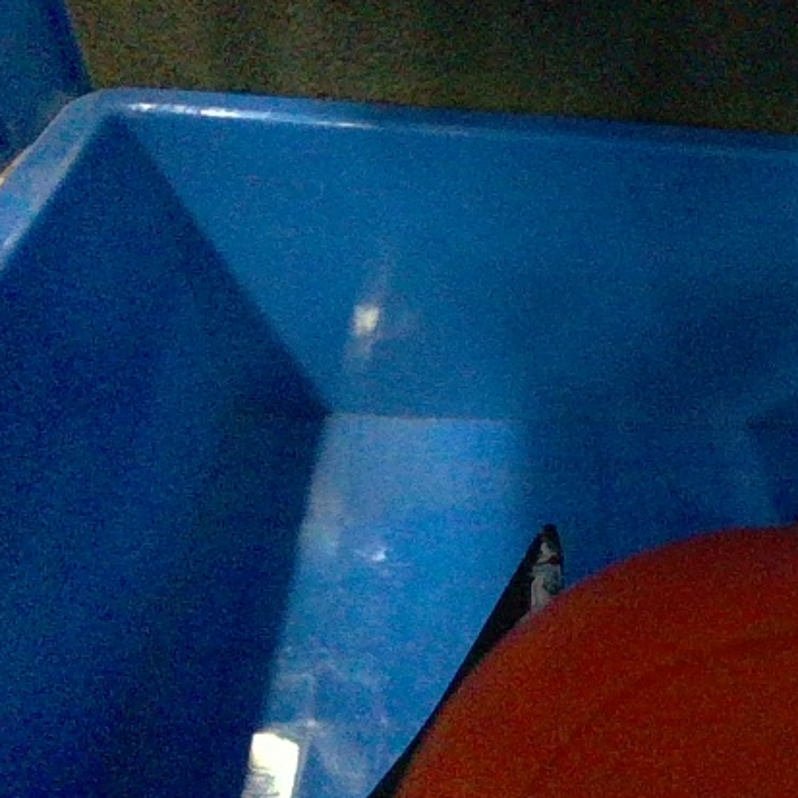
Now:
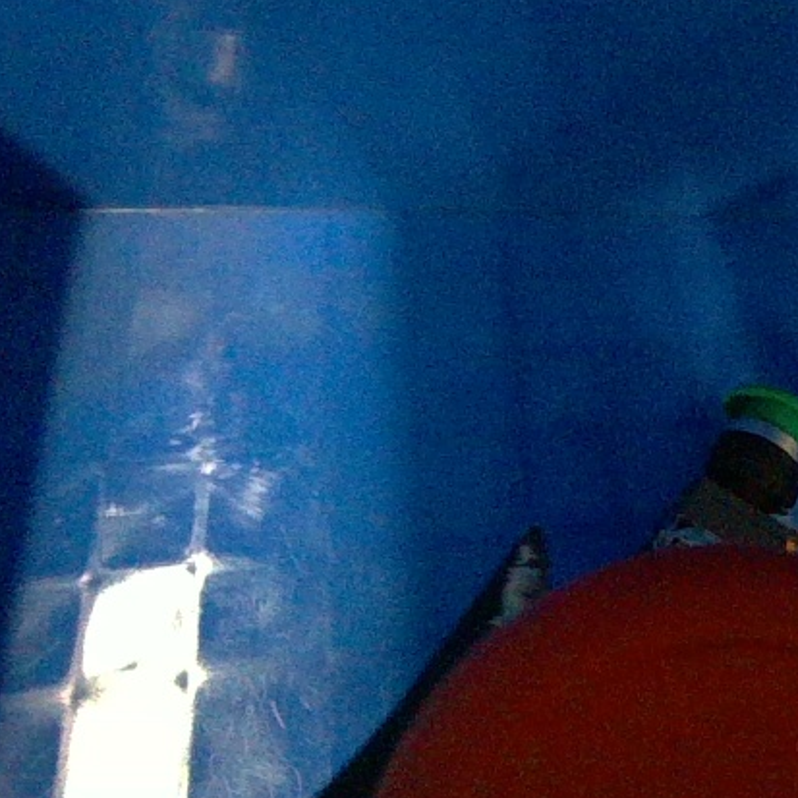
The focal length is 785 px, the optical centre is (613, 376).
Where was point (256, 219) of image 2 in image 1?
[433, 425]
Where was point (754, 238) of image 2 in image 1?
[781, 443]
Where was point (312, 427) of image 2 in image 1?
[465, 562]
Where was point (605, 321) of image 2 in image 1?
[670, 498]
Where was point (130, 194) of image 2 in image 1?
[356, 408]
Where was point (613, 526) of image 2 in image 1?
hidden
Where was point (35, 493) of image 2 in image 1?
[288, 595]
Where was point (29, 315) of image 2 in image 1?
[291, 483]
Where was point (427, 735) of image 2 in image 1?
on the gripper
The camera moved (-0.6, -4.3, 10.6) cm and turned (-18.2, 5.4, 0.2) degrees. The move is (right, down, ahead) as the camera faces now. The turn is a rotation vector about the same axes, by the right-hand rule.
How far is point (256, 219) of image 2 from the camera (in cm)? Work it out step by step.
In image 1: (433, 425)
Lens distortion: small
With the camera's turn undone = (433, 425) rotated by (18.2, -5.4, -0.2) degrees = (345, 170)
Parallax in x = 345 - 256 = 89 px
Pixels from centre = 345 - 613 = -268 px
Depth = (focal length · move right - pixels from centre · move ahead) / parallax = (785 · (-0.6) - (-268) · 10.6) / 89 = (-471 - (-2840.8)) / 89 = 2369.8 / 89 = 26.6 cm
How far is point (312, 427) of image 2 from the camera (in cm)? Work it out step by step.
In image 1: (465, 562)
Lens distortion: small
With the camera's turn undone = (465, 562) rotated by (18.2, -5.4, -0.2) degrees = (391, 311)
Parallax in y = 311 - 427 = -116 px
Pixels from centre = 311 - 376 = -65 px
Depth = (focal length · move down - pixels from centre · move ahead) / parallax = (785 · (-4.3) - (-65) · 10.6) / (-116) = (-3375.5 - (-689)) / (-116) = -2686.5 / (-116) = 23.2 cm
